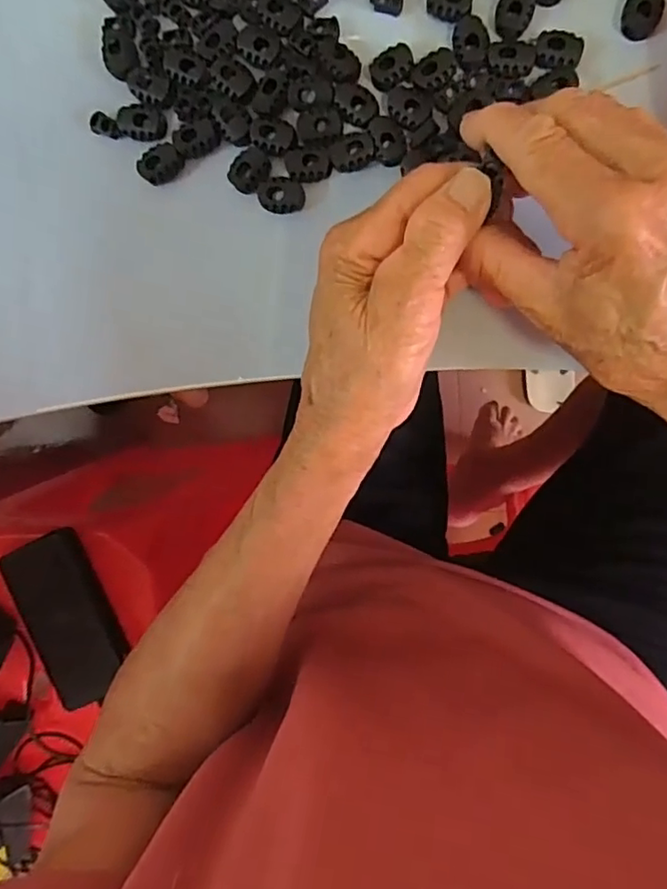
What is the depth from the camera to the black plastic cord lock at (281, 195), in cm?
28.4
